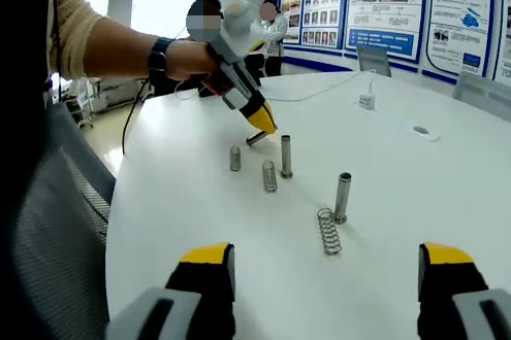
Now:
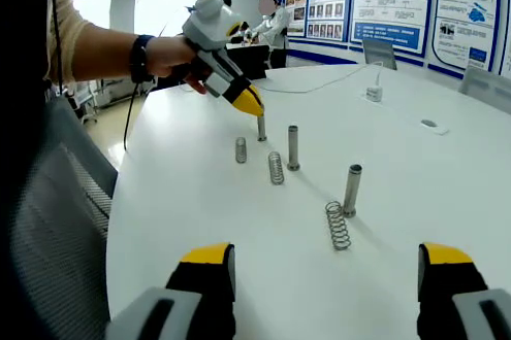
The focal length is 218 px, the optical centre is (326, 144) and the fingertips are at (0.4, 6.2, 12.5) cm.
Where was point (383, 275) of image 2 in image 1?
[374, 279]
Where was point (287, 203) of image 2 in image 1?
[280, 210]
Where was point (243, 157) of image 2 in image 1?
[238, 165]
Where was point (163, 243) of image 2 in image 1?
[161, 247]
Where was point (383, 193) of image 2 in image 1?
[374, 199]
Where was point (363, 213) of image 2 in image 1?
[354, 220]
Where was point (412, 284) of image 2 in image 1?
[404, 288]
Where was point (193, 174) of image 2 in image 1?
[189, 181]
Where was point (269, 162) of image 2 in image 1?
[263, 170]
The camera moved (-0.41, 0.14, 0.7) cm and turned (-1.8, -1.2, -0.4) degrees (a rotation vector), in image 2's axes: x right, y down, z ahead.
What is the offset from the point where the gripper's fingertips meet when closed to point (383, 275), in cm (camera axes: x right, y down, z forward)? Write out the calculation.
Same point in image 1: (374, 279)
Lens distortion: too large to triangulate
Estimated depth ≈ 15.2 cm
Right of the camera ≈ 4.7 cm
Down from the camera ≈ 10.8 cm
Offset = (right, down, depth) - fingertips = (4.7, 10.8, 15.2) - (0.4, 6.2, 12.5) = (4.3, 4.6, 2.7) cm
Is that point where the fingertips would close? no
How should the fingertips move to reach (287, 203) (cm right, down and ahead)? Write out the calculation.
Same point in image 1: (280, 210)
Lens distortion: small
Corrected for the turn = (280, 210) rotated by (1.8, 1.2, 0.4) degrees = (285, 202)
Shift in x = 285 - 287 = -2 px, too small to triangulate
Estimated depth ≈ 22.3 cm
Right of the camera ≈ -4.2 cm
Down from the camera ≈ 6.3 cm
Offset = (right, down, depth) - fingertips = (-4.2, 6.3, 22.3) - (0.4, 6.2, 12.5) = (-4.6, 0.1, 9.8) cm
Is that point where the fingertips would close? no
